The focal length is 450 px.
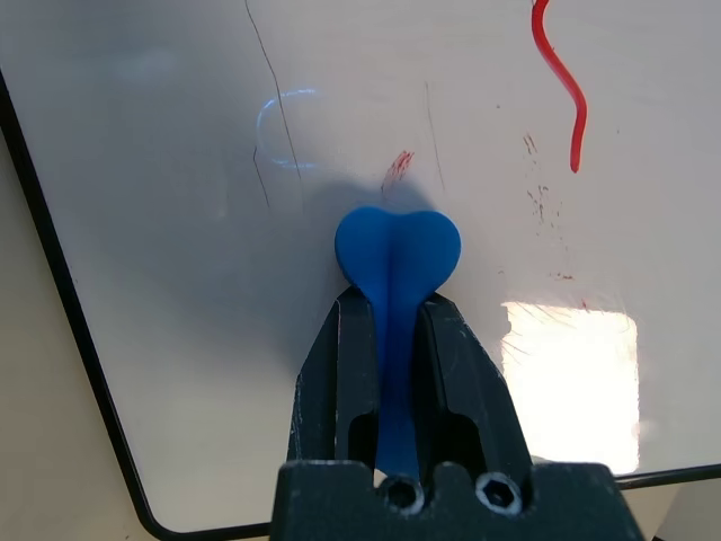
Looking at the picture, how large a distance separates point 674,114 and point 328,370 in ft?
0.41

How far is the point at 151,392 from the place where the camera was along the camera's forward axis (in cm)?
12.9

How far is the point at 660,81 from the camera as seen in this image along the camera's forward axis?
0.407 ft

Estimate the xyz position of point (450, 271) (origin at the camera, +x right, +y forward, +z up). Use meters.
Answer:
(0.023, 0.107, 0.000)

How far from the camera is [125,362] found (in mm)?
125

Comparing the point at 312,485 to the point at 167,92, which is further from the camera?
the point at 167,92

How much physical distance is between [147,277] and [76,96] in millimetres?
48

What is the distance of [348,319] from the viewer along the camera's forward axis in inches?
3.90

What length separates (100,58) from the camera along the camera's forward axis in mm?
105

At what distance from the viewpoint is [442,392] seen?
82mm

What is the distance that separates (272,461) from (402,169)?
0.10 m

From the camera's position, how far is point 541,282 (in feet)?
0.45

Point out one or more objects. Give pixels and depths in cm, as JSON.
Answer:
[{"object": "eraser", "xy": [397, 254], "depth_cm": 10.9}]

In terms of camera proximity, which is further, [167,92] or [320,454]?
[167,92]

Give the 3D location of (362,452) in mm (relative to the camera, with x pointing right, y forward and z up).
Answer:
(1, 78, -32)

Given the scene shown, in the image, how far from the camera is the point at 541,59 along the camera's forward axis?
118 mm

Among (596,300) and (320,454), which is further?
(596,300)

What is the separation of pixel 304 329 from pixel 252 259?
25mm
